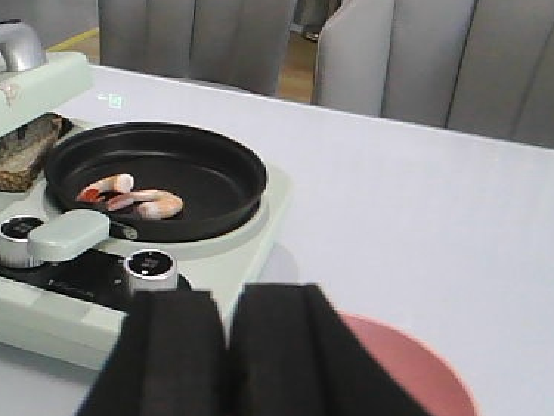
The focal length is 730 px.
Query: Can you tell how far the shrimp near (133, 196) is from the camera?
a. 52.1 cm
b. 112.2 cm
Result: a
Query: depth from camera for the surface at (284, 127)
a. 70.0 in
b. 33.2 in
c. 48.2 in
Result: b
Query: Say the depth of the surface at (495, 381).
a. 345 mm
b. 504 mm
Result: b
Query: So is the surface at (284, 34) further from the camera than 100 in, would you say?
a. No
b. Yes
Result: a
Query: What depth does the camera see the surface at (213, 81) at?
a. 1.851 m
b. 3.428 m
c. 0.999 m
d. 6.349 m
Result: a
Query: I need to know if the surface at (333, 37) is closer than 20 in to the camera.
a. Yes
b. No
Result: b
